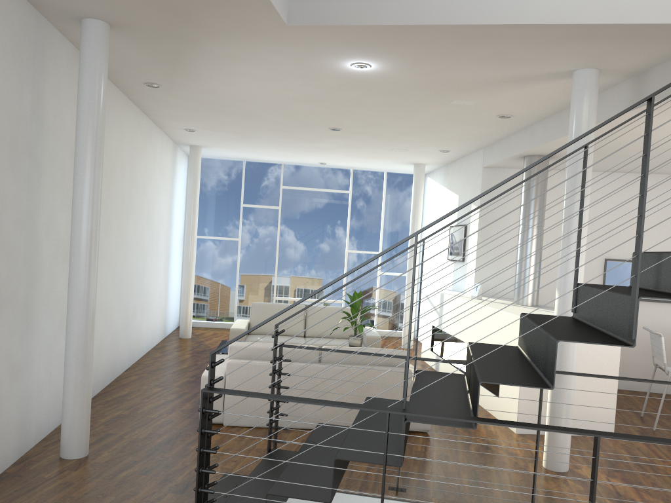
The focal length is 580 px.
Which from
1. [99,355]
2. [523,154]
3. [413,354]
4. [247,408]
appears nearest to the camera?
[247,408]

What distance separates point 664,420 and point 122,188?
4929 mm

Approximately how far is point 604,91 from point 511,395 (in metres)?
2.22

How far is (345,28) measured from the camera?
3031 millimetres

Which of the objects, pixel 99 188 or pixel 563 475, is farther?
pixel 563 475

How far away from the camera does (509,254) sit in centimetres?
609

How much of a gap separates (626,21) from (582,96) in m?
0.70

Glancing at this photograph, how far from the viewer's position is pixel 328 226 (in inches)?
333

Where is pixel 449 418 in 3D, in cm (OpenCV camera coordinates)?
(39, 51, 197)

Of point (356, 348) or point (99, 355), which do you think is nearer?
point (356, 348)

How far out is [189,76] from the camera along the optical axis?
4.14m

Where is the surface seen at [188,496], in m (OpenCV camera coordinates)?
(-0.72, 1.12, 2.84)

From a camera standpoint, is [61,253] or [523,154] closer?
[61,253]

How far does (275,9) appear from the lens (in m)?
2.84

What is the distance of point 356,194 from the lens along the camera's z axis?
8.48 metres

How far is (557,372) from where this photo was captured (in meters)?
2.90

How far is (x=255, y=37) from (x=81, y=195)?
1297 mm

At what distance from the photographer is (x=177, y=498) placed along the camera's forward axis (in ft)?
9.21

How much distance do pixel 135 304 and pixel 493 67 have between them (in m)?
3.88

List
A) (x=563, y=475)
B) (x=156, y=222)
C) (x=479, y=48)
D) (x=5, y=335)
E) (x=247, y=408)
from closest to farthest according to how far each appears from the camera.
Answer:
1. (x=5, y=335)
2. (x=479, y=48)
3. (x=563, y=475)
4. (x=247, y=408)
5. (x=156, y=222)

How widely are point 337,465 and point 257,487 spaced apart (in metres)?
0.61

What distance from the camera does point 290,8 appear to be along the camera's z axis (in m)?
3.03

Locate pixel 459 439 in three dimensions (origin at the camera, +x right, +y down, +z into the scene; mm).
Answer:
(853, 1185, 3991)
